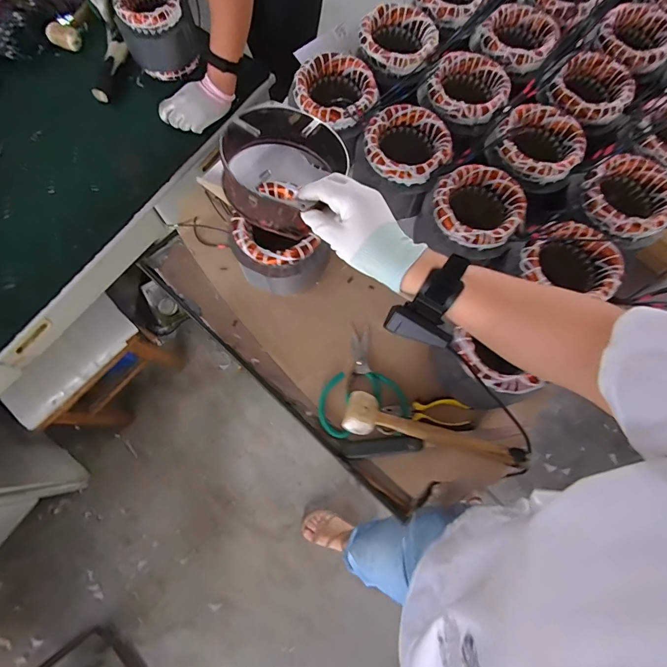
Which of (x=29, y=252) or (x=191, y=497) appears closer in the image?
(x=29, y=252)

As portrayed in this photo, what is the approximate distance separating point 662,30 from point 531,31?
0.826 ft

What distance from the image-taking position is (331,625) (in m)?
1.207

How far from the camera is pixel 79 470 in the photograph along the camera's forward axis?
1379 mm

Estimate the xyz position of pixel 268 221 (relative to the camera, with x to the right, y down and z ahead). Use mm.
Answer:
(-77, -133, 448)

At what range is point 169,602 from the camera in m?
1.309

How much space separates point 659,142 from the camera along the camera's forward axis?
599 millimetres

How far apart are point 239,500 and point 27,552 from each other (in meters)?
0.761

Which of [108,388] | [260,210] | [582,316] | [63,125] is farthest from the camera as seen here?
[108,388]

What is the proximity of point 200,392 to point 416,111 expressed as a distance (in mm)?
1256

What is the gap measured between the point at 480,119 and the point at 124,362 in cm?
117.5

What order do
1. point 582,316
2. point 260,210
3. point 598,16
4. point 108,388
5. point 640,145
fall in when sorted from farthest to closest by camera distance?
point 108,388 → point 598,16 → point 640,145 → point 260,210 → point 582,316

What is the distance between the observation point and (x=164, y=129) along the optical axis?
92.8cm

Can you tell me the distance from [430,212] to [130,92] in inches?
31.30

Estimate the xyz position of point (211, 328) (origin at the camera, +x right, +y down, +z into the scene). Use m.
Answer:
(-0.206, -0.009, 0.634)

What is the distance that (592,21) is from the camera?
721 mm

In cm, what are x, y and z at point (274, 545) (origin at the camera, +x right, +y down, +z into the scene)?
(-21.1, 76.0, 134.7)

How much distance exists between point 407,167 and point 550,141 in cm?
28.1

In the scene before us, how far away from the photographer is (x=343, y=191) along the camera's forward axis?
386 millimetres

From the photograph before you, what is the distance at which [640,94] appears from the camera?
29.61 inches

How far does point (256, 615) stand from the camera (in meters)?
1.294

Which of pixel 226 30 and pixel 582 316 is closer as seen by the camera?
pixel 582 316

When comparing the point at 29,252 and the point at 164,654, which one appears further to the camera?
the point at 164,654
